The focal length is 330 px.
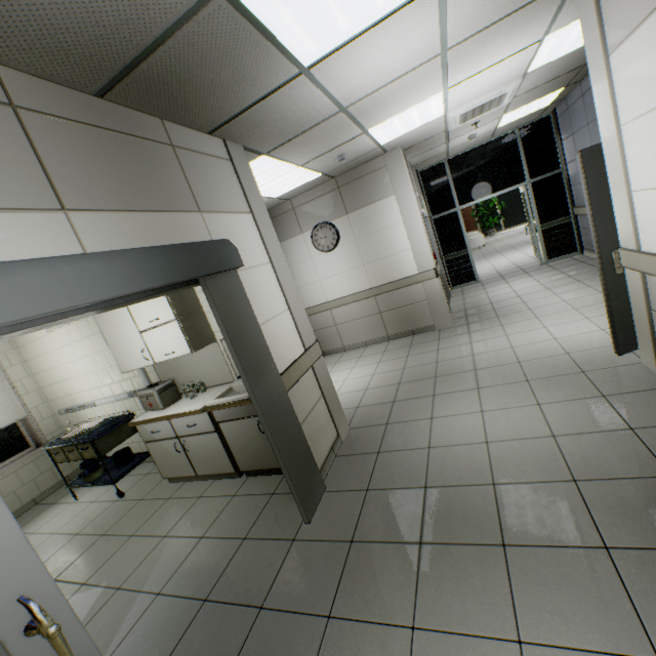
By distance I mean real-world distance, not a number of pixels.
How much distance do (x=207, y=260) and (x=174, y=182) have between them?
2.11 ft

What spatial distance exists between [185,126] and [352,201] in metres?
3.89

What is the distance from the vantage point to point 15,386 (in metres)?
5.18

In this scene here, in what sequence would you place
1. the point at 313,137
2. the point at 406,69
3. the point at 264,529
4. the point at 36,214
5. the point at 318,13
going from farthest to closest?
the point at 313,137 > the point at 406,69 > the point at 264,529 > the point at 318,13 > the point at 36,214

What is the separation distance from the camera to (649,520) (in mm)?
1816

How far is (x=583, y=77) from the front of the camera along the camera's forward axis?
18.0 ft

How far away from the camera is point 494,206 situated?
1856 cm

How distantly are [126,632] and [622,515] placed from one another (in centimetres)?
332

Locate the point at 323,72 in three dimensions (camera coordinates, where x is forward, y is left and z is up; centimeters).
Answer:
(255, 4, 199)

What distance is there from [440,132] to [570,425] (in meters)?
5.07

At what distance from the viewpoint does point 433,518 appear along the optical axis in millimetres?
2318

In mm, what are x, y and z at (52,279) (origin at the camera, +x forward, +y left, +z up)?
(1408, 1182, 209)

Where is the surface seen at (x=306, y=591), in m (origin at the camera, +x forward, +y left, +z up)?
(2.12, 0.14, -1.71)

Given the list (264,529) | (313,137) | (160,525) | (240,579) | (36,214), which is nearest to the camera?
(36,214)

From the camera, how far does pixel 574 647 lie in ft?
4.72

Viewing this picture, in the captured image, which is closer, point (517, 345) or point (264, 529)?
point (264, 529)

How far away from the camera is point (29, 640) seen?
1119 millimetres

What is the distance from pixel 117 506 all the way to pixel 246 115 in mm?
4654

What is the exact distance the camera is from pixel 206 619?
2189mm

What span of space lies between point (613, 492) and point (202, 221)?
11.0 ft

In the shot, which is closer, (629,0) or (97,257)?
(97,257)

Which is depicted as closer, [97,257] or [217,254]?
[97,257]

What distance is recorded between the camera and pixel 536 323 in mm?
4910
